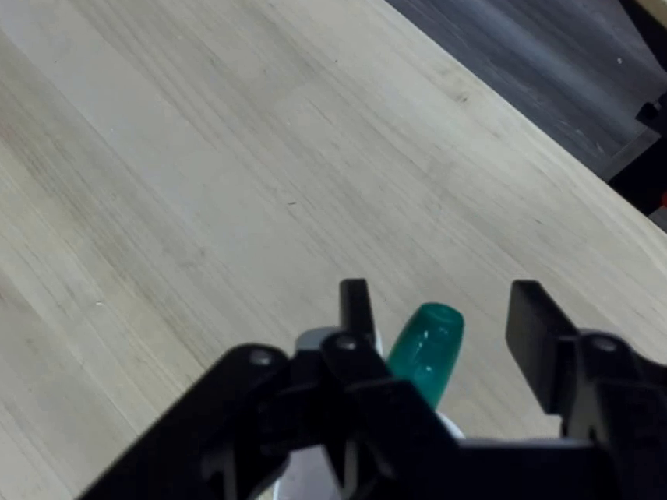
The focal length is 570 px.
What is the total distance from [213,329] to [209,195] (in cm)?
7.6

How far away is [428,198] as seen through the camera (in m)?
0.323

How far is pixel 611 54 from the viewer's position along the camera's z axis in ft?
4.889

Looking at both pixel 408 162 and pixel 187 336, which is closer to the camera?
pixel 187 336

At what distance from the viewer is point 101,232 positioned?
12.06 inches

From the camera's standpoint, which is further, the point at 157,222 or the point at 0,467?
the point at 157,222

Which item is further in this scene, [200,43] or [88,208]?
[200,43]

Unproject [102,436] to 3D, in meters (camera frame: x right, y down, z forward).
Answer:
(-0.109, 0.088, 0.269)

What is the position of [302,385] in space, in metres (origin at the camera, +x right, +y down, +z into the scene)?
(-0.006, 0.028, 0.118)

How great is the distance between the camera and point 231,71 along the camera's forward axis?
34.7cm

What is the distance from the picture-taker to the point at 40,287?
29.4 cm

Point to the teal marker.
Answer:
(428,354)

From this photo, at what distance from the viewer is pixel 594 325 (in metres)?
0.300

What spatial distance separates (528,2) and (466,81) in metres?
1.384

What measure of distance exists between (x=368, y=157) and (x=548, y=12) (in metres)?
1.445

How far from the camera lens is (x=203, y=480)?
0.087 metres

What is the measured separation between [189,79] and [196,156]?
5.3 centimetres

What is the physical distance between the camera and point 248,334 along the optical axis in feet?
0.951
